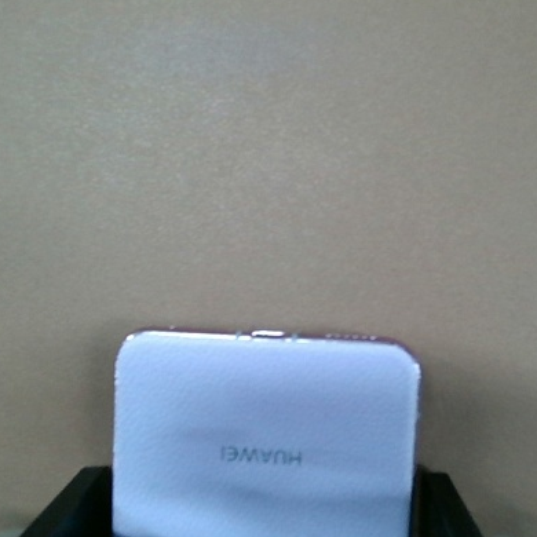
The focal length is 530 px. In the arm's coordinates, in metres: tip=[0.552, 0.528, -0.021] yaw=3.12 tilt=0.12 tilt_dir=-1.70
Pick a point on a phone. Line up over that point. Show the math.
Phone: pixel (267, 470)
Going straight down, the gripper lands at: (269, 485)
Offset right in the image ≈ 0.002 m
Offset up in the image ≈ 0.015 m
Image right, in the arm's axes = (cos(yaw), sin(yaw)) = (cos(3.12), sin(3.12)) = (-1.000, 0.022)
Image up, in the arm's axes = (-sin(yaw), cos(yaw)) = (-0.022, -1.000)
Move = offset right × image right + offset up × image up = 0.002 × (-1.000, 0.022) + 0.015 × (-0.022, -1.000) = (-0.002, -0.015) m
Target = tip + move = (0.552, 0.528) + (-0.002, -0.015) = (0.550, 0.513) m
Length of the move = √((-0.002)² + (-0.015)²) = 0.015 m
Already lined up (within 0.02 m)? 0.015 < 0.02, so yes
